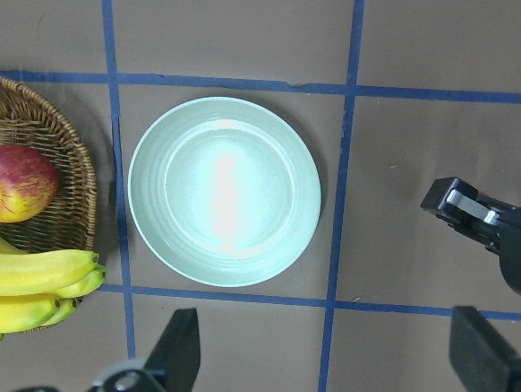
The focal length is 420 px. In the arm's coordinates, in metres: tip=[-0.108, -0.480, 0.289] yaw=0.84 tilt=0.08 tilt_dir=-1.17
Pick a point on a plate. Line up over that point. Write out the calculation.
Plate: pixel (224, 184)
Where the gripper would land: (320, 173)
Gap right in the image ≈ -0.100 m
Gap up in the image ≈ -0.008 m
Image right, in the arm's axes = (cos(yaw), sin(yaw)) = (cos(0.84), sin(0.84)) = (0.667, 0.745)
Image up, in the arm's axes = (-sin(yaw), cos(yaw)) = (-0.745, 0.667)
Move = gap right × image right + gap up × image up = -0.100 × (0.667, 0.745) + (-0.008) × (-0.745, 0.667) = (-0.061, -0.080) m
New position = tip + move = (-0.108, -0.480) + (-0.061, -0.080) = (-0.169, -0.560) m
Length of the move = √((-0.061)² + (-0.080)²) = 0.101 m
Lined up already (within 0.02 m)? 0.101 ≥ 0.02, so no
